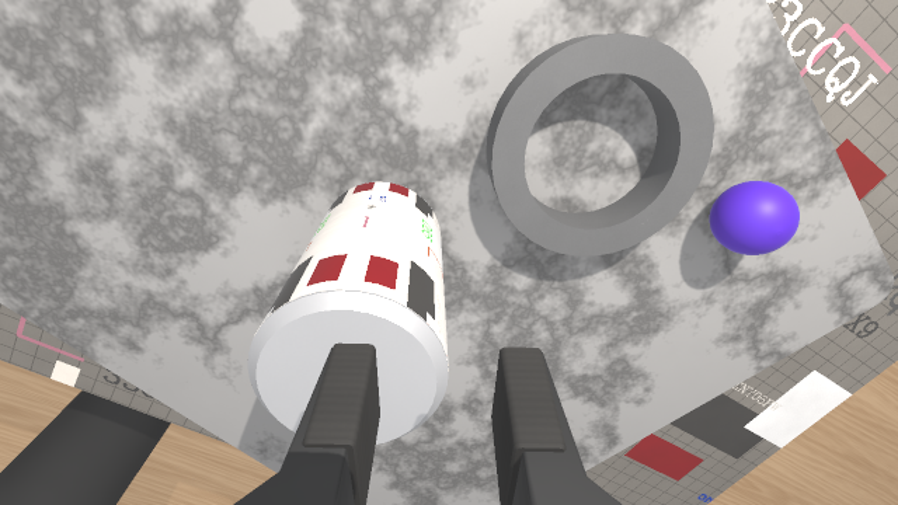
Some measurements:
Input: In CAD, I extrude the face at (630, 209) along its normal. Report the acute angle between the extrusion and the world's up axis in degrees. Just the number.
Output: 89
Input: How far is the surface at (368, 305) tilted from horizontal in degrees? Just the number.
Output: 44
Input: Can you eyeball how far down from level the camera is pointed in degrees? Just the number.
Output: 64
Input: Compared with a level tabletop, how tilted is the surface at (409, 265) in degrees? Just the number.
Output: 90
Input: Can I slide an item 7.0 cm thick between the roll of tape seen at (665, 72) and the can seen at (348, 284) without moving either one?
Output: no
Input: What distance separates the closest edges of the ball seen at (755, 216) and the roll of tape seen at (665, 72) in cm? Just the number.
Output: 2.2
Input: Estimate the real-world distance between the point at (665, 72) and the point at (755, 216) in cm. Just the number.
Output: 8.6
